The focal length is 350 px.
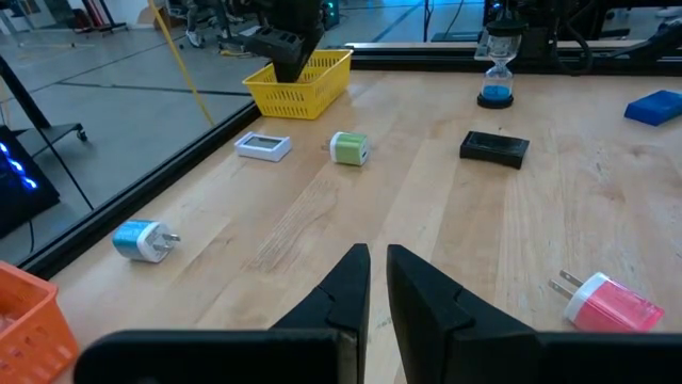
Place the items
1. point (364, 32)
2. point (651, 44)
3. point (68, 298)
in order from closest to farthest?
point (68, 298), point (651, 44), point (364, 32)

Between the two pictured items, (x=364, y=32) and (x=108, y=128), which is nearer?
(x=108, y=128)

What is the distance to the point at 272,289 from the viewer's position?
0.846ft

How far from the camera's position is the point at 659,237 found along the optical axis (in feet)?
0.830

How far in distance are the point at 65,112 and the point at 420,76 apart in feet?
12.561

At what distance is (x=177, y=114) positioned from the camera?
2833 millimetres

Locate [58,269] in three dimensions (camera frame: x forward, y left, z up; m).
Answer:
(0.299, 0.250, -0.064)

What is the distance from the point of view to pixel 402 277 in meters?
0.085

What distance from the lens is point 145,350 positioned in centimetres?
3.6

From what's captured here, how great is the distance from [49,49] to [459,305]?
717.7cm

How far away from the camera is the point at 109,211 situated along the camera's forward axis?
0.340m

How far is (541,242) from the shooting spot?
263mm

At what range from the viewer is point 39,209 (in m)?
1.916

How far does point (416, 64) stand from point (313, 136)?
0.866 feet

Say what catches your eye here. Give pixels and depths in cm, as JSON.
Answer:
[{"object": "hourglass", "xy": [496, 74], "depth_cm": 44.4}, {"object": "pink plug adapter", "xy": [611, 302], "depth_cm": 18.8}, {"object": "blue plug adapter", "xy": [143, 240], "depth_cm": 27.8}, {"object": "black block", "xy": [493, 148], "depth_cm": 34.7}]

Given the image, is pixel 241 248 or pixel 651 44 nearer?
pixel 241 248

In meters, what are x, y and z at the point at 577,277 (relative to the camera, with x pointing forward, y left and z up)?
(0.234, -0.160, -0.056)

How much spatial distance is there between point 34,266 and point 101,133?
296.9 centimetres
